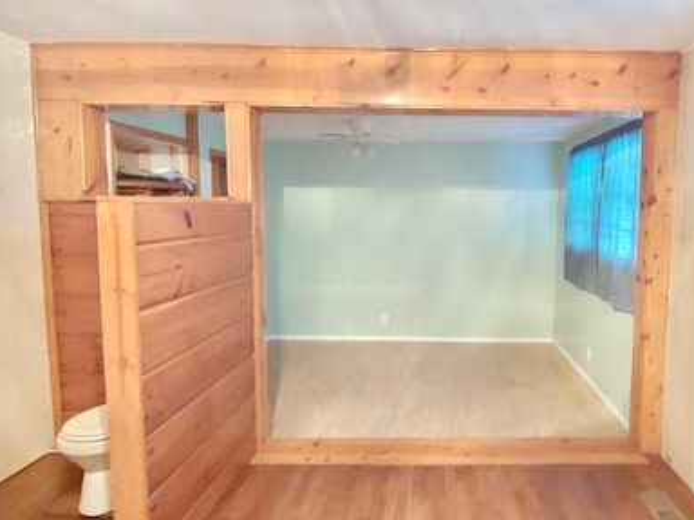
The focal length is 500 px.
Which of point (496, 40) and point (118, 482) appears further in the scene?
point (496, 40)

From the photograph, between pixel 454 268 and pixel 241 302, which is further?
pixel 454 268

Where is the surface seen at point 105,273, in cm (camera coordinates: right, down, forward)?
(-81, 5, 187)

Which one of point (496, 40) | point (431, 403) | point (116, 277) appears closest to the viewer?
point (116, 277)

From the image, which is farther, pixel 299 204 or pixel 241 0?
pixel 299 204

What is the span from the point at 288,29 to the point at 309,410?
2.47 m

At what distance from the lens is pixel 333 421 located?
3.40 m

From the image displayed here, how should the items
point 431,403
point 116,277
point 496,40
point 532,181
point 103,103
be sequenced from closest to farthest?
point 116,277
point 496,40
point 103,103
point 431,403
point 532,181

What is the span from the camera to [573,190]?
4372 mm

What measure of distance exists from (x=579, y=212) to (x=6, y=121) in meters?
4.00

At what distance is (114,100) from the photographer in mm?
2827

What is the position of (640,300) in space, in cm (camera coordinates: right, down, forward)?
(164, 23, 256)

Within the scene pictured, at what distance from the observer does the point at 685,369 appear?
7.44ft

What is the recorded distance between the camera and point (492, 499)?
7.56 ft

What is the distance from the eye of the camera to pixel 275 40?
2589mm

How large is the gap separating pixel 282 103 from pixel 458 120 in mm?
1801

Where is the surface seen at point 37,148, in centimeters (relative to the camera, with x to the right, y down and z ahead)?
(-159, -58, 292)

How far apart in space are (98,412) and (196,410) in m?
0.57

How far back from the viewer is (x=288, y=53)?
8.78 feet

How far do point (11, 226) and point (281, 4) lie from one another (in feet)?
5.82

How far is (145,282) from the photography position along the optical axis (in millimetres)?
1922

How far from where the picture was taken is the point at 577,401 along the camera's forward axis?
3.56 metres

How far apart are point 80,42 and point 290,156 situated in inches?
117
